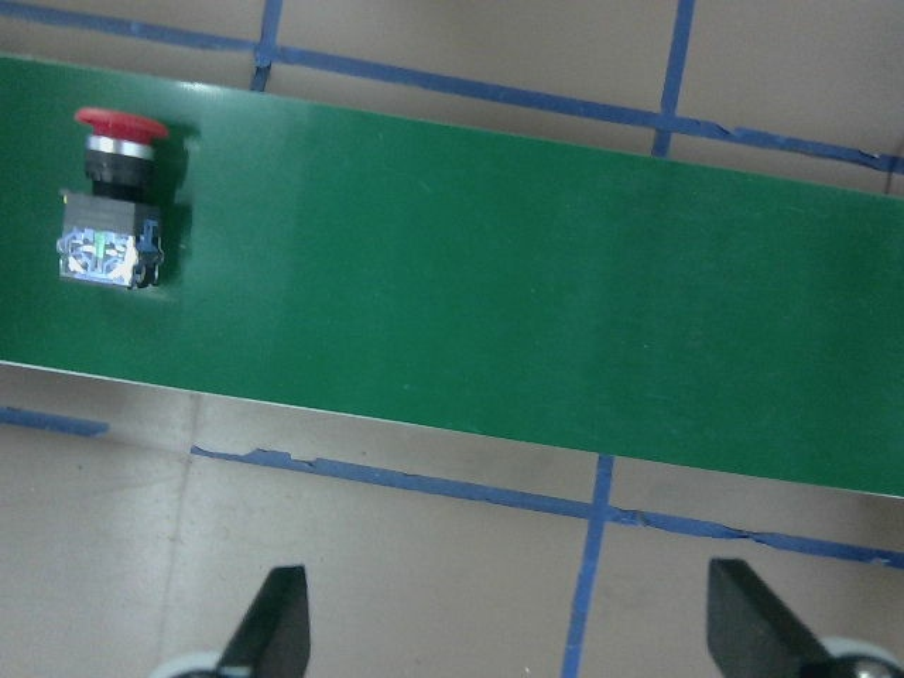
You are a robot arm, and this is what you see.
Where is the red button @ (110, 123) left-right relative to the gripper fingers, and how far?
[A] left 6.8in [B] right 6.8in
[A] left 6.8in
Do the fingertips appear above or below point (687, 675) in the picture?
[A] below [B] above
[B] above
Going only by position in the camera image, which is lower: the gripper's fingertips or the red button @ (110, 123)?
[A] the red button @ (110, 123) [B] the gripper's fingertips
[B] the gripper's fingertips
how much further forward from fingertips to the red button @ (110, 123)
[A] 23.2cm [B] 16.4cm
[B] 16.4cm
